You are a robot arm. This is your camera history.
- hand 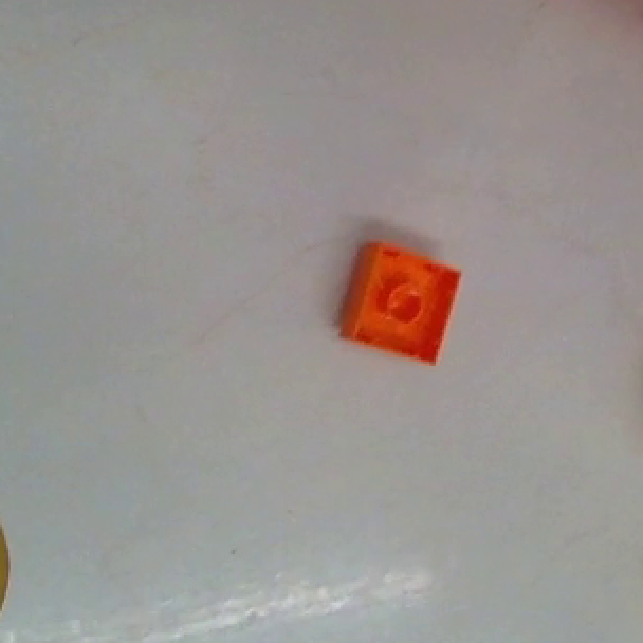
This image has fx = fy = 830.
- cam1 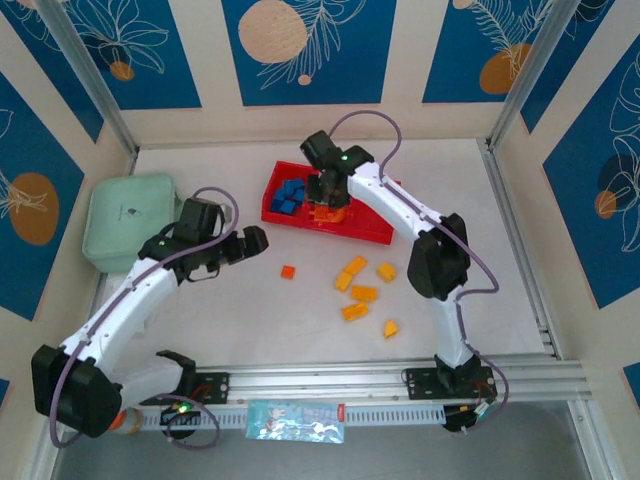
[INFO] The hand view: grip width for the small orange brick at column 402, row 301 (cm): 3.4
